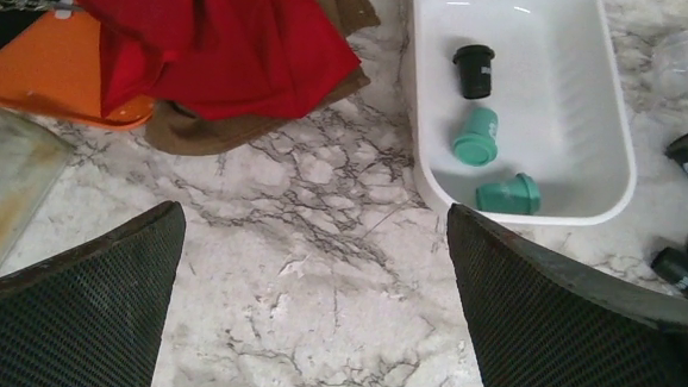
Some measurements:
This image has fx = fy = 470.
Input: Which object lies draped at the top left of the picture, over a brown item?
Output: A red cloth
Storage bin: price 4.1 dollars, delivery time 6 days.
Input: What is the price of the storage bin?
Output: 4.1 dollars
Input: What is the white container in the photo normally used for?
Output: It is normally used for holding or carrying small items.
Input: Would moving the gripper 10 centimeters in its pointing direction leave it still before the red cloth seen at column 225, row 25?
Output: yes
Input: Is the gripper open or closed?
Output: The gripper is open.
